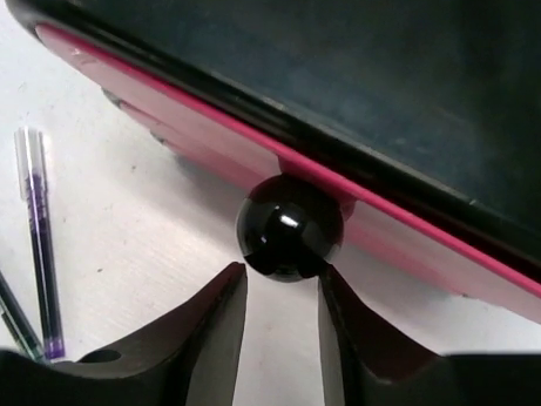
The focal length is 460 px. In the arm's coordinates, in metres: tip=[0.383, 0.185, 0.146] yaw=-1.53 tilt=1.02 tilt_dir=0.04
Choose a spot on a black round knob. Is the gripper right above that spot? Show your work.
Black round knob: at (291, 223)
Where the gripper would land: (281, 275)
Error right in the image ≈ 0.004 m
Error up in the image ≈ 0.013 m
Image right, in the arm's axes = (cos(yaw), sin(yaw)) = (cos(-1.53), sin(-1.53)) = (0.041, -0.999)
Image up, in the arm's axes = (-sin(yaw), cos(yaw)) = (0.999, 0.041)
Move = error right × image right + error up × image up = 0.004 × (0.041, -0.999) + 0.013 × (0.999, 0.041) = (0.013, -0.003) m
Goal = tip + move = (0.383, 0.185) + (0.013, -0.003) = (0.396, 0.182) m
Length of the move = √(0.013² + (-0.003)²) = 0.013 m
Lined up (within 0.02 m)? 0.013 < 0.02, so yes
